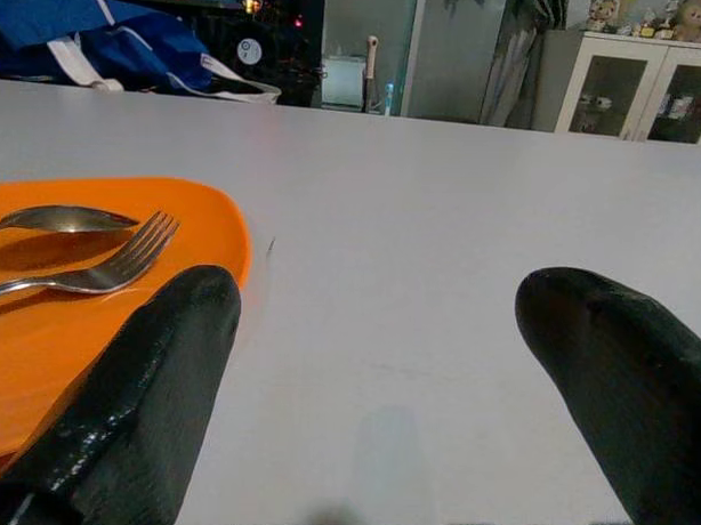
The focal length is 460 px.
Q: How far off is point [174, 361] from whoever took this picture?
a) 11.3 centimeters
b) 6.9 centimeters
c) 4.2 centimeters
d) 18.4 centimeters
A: b
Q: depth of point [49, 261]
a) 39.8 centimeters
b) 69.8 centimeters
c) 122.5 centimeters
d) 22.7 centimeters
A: d
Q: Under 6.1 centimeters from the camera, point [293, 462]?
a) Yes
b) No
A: b
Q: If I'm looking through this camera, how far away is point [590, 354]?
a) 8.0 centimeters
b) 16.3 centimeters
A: a
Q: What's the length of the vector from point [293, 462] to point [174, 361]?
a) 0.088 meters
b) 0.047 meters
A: a
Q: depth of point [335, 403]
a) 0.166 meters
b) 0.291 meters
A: a
